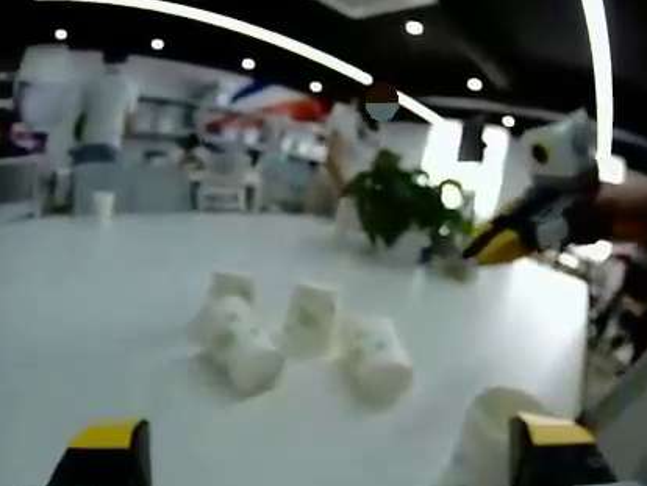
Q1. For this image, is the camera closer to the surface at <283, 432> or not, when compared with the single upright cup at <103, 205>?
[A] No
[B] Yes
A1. B

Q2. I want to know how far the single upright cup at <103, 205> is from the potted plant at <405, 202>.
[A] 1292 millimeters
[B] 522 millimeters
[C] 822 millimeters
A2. C

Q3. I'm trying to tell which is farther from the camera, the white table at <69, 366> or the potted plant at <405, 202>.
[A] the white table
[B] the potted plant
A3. B

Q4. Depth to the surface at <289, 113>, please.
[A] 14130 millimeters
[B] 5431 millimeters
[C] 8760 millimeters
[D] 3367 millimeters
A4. B

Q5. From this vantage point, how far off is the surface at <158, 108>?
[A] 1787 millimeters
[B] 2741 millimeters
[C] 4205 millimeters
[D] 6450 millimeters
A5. C

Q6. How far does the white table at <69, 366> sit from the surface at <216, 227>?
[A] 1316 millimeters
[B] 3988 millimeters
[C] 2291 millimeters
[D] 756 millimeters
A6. D

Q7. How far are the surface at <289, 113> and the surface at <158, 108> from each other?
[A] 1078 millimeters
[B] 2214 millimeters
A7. B

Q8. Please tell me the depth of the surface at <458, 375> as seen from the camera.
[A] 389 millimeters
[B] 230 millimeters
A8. A

